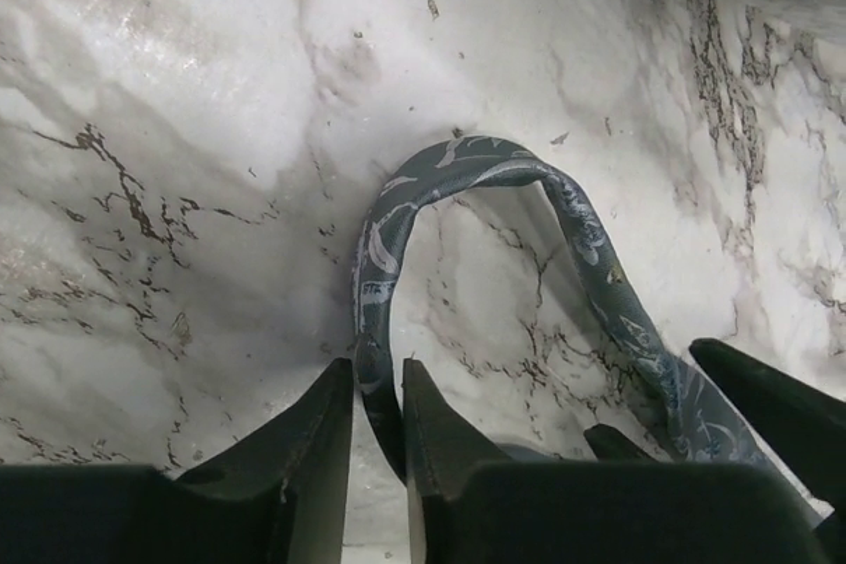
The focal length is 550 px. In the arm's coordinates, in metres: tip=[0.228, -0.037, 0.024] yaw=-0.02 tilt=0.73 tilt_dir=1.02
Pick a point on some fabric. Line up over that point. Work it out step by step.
Fabric: at (698, 417)
Spot straight below the gripper: (378, 371)
Error right in the image ≈ 0.141 m
Error up in the image ≈ -0.045 m
Image right, in the arm's axes = (cos(yaw), sin(yaw)) = (cos(-0.02), sin(-0.02)) = (1.000, -0.020)
Image up, in the arm's axes = (-sin(yaw), cos(yaw)) = (0.020, 1.000)
Move = error right · image right + error up · image up = 0.141 · (1.000, -0.020) + (-0.045) · (0.020, 1.000) = (0.140, -0.048) m
Target = tip + move = (0.228, -0.037) + (0.140, -0.048) = (0.368, -0.085) m
Length of the move = √(0.140² + (-0.048)²) = 0.148 m
Lined up to begin with (within 0.02 m)? 0.148 ≥ 0.02, so no
